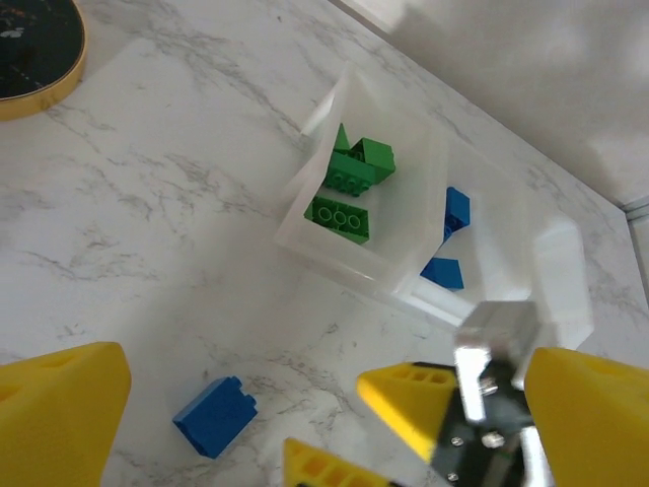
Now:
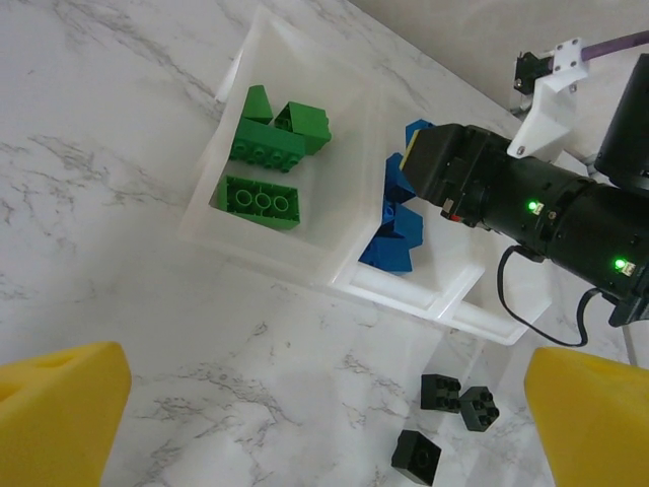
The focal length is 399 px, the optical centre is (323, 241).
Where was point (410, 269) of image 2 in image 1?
[462, 287]
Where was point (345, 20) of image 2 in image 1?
[404, 72]
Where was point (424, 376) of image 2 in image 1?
hidden
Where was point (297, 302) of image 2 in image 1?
[362, 309]
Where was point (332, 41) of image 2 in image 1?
[393, 89]
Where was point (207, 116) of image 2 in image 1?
[293, 146]
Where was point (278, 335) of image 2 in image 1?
[346, 335]
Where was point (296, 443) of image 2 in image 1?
[359, 432]
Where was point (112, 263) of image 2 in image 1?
[219, 259]
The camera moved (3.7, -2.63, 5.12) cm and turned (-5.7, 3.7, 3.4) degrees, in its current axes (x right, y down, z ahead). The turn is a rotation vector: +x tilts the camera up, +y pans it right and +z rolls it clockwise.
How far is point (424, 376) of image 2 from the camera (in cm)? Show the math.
Same point in image 1: hidden, so can't triangulate
Estimated depth ≈ 37.8 cm
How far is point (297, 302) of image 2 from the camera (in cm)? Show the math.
Same point in image 1: (362, 309)
Lens distortion: small
With the camera's turn undone = (362, 309) rotated by (5.7, -3.7, -3.4) degrees = (339, 267)
Shift in x = 339 − 297 = 42 px
Pixels from centre = 339 − 323 = 16 px
Depth = (focal length × move right − pixels from centre × move ahead) / shift = (399 × 3.7 − 16 × 5.12) / 42 = (1476.3 − 81.92) / 42 = 1394.38 / 42 = 33.2 cm
